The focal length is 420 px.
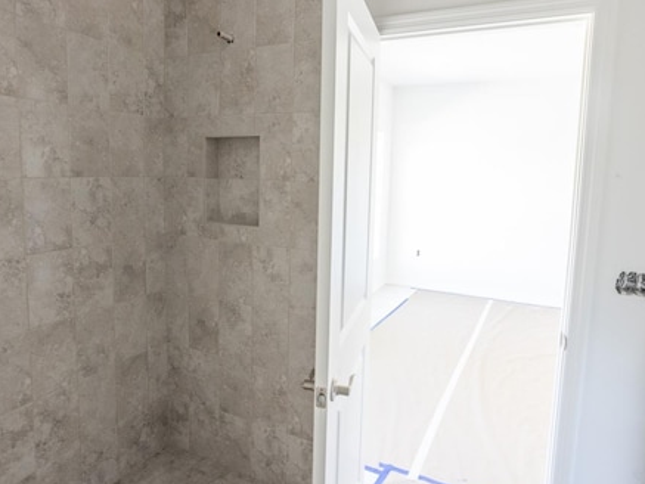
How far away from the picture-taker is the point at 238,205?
2.08 m

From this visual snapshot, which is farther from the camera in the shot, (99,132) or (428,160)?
(428,160)

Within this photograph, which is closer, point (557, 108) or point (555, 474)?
point (555, 474)

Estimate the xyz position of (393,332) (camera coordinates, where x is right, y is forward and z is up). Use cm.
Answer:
(69, 422, -88)

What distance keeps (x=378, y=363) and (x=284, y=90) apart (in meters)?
2.49

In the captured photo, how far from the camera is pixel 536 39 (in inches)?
131

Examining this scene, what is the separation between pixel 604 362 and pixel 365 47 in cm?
138

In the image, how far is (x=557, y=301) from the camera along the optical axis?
16.9 feet

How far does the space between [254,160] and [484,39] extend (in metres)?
2.41

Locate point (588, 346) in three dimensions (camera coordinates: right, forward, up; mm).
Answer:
(939, 1555, -365)

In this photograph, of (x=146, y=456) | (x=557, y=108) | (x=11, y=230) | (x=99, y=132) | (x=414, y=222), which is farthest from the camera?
(x=414, y=222)

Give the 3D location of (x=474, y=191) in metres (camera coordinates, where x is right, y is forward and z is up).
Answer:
(1.93, 5.41, 0.66)

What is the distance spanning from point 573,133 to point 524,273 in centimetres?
173

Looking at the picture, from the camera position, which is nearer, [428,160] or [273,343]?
[273,343]

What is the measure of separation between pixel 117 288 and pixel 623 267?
207 centimetres

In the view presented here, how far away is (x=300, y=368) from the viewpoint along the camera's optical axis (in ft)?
6.50

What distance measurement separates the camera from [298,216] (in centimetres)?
189

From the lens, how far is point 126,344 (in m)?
2.05

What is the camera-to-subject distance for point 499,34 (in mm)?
3184

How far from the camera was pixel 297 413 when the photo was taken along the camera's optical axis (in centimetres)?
202

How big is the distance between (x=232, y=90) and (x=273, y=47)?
0.92 feet

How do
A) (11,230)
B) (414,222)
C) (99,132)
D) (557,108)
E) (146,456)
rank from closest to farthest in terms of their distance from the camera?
(11,230)
(99,132)
(146,456)
(557,108)
(414,222)

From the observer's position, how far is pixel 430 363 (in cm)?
358
